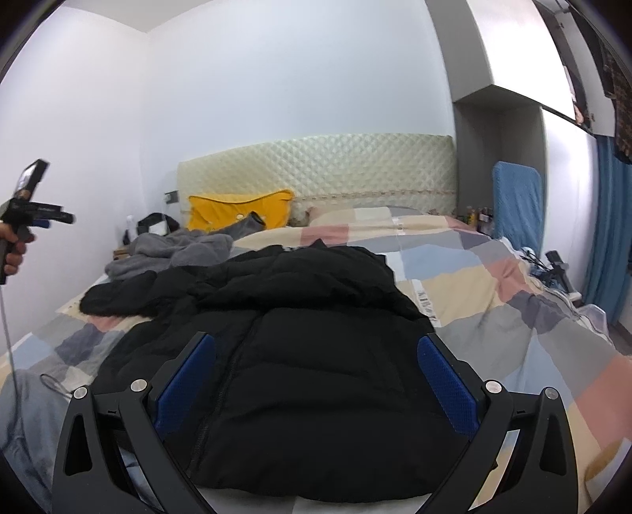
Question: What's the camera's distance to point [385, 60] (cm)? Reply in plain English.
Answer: Maybe 104.3 centimetres.

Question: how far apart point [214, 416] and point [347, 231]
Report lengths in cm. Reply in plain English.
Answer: Straight line: 82.2 centimetres.

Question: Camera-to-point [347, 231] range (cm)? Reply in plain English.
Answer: I'd estimate 92.7 centimetres.

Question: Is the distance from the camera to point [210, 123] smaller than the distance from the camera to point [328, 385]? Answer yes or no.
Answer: no

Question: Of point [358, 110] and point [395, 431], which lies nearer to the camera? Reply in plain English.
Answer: I'd say point [395, 431].

